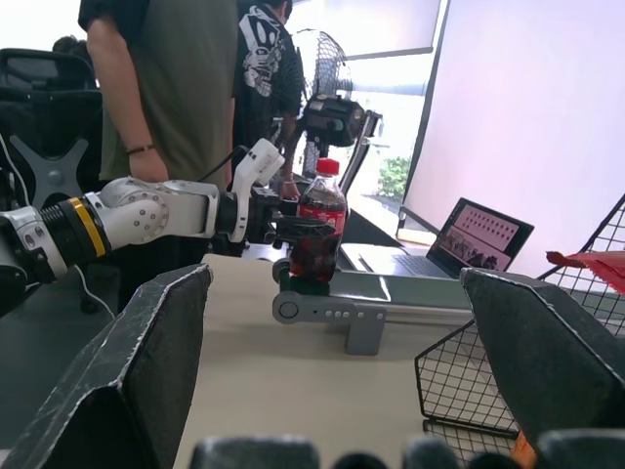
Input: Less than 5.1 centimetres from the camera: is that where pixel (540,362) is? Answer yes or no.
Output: no
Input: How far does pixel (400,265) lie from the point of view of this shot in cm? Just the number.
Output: 103.1
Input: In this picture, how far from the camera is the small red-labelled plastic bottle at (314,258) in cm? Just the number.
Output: 47.0
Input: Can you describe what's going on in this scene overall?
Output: A white and black robot arm reaches in from the left with its gripper at a bottle of dark drink above a pale table. Two people stand in the background near a fan, and there is a laptop and a black wire basket on the right. The dark jaws of the gripper carrying the camera frame the view from below.
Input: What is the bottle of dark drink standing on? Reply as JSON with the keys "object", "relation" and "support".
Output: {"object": "bottle of dark drink", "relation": "on", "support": "conveyor-like platform with a green top"}
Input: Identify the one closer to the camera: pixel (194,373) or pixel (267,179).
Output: pixel (194,373)
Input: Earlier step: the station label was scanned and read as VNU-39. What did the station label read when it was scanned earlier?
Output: VNU-39
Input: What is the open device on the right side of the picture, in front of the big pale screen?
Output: It is an open laptop with its display lit up.
